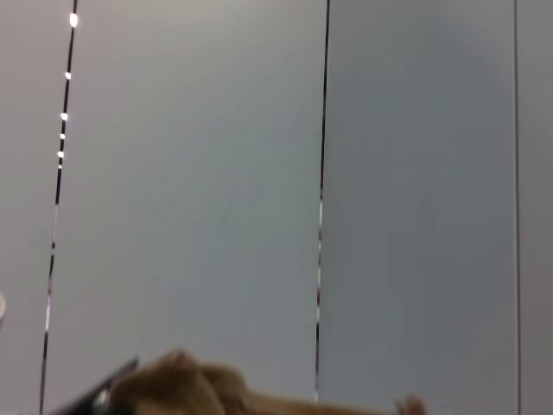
Input: Measure the straight-line distance from pixel column 501, row 165 to pixel column 397, row 399. Measure in cm.
Output: roughly 31.9 cm
Input: Measure the straight-line distance from pixel column 303, row 162 to pixel column 232, row 160. Measure in cm.
Output: roughly 12.3 cm
Input: Measure the straight-line distance from pixel column 404, row 206 to pixel column 371, row 368. Measure in cm.
Output: roughly 22.9 cm
Input: the camera and pixel column 303, row 162 less than 38 cm apart? (yes/no)
Output: no
Input: How far away does pixel column 371, row 368 sit from the point where this was shot? Measure in cm.
Output: roughly 72.1 cm
Input: How far away does pixel column 501, row 165 sit from the point where this was shot? Measure in cm.
Output: roughly 55.3 cm
